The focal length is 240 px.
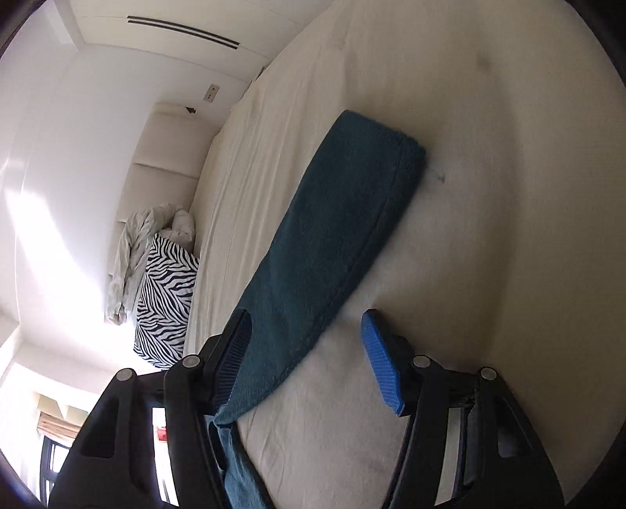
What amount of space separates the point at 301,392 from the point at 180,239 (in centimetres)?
85.1

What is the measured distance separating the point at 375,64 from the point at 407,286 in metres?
0.179

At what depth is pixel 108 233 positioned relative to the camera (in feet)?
4.736

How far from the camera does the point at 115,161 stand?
4.505ft

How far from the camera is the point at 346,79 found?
0.603 feet

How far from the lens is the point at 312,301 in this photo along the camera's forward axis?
0.158 m

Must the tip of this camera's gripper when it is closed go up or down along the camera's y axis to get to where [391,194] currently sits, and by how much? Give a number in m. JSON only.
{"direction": "up", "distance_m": 0.066}

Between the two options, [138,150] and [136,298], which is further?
[138,150]

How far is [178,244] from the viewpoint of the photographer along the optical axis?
32.82 inches

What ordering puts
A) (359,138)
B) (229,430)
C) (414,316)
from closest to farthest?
(414,316) → (359,138) → (229,430)

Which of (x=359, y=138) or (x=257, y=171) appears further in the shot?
(x=257, y=171)

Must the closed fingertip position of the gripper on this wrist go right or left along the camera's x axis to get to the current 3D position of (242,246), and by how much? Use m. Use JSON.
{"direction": "left", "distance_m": 0.089}

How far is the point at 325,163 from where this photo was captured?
0.572 feet

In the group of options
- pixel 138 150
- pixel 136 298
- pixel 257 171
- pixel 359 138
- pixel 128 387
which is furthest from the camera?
pixel 138 150

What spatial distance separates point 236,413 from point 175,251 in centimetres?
69.7

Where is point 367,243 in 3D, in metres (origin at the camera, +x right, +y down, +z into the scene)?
(0.033, -0.004, 0.129)

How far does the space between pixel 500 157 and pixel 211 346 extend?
0.457ft

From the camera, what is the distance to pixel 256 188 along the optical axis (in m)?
0.327

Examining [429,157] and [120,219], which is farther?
[120,219]

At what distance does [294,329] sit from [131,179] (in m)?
1.918

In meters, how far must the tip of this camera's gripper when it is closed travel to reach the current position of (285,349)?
0.057

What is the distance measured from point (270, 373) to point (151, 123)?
2020 mm

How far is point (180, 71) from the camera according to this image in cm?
144.3

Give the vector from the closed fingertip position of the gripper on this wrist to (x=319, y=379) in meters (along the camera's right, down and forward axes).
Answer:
(0.007, 0.044, 0.008)

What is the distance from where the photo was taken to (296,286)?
176mm

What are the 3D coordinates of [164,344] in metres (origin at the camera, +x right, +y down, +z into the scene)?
(-0.544, 0.356, 0.762)

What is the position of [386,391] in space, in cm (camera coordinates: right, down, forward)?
(2.8, 4.9, 7.0)
